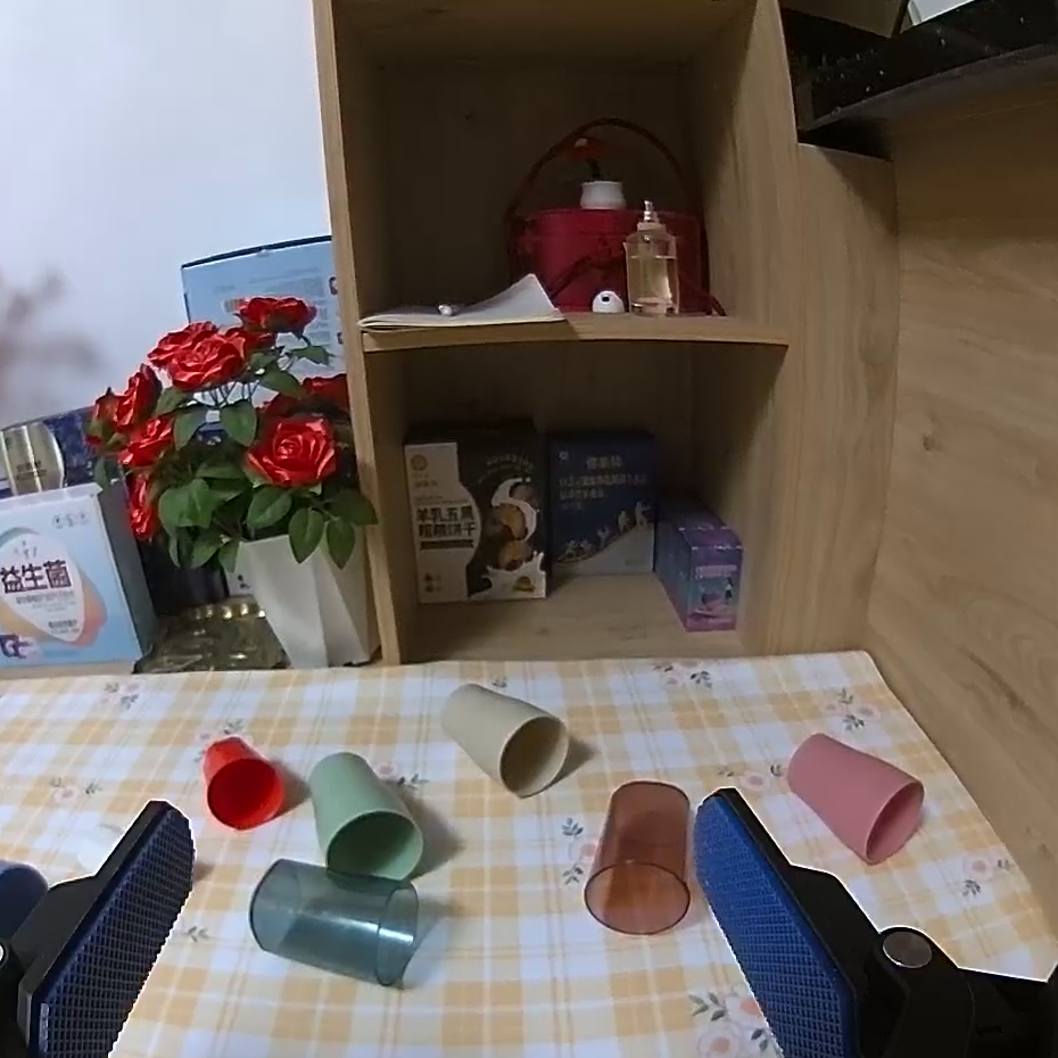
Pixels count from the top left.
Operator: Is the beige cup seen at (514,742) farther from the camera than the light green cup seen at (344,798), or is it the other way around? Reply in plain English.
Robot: That's the beige cup.
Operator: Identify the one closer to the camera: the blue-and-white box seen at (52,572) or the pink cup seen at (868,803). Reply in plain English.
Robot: Closer: the pink cup
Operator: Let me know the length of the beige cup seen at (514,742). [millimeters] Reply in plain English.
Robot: Around 116 millimeters long.
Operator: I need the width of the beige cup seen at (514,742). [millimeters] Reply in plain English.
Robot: 63 millimeters wide.
